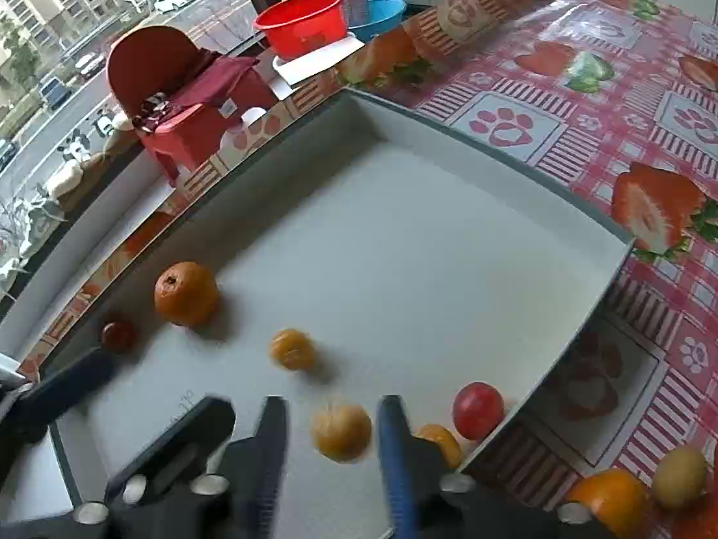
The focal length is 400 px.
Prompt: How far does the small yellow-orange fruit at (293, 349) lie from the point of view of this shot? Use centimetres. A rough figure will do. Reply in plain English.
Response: Along the camera's viewing axis, the small yellow-orange fruit at (293, 349) is 19 centimetres out.

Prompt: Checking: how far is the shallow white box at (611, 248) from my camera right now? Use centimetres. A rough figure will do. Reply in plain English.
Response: The shallow white box at (611, 248) appears at a camera distance of 15 centimetres.

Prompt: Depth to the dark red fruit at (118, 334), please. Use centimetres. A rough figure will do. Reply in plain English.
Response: The estimated depth of the dark red fruit at (118, 334) from the camera is 23 centimetres.

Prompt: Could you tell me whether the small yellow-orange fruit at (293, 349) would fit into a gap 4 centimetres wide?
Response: yes

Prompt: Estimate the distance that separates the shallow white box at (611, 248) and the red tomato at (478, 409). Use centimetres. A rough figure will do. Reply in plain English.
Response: Between the shallow white box at (611, 248) and the red tomato at (478, 409), the distance is 10 centimetres.

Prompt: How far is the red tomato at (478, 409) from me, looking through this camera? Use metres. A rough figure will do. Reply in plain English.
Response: Looking through the camera, the red tomato at (478, 409) is about 0.15 metres away.

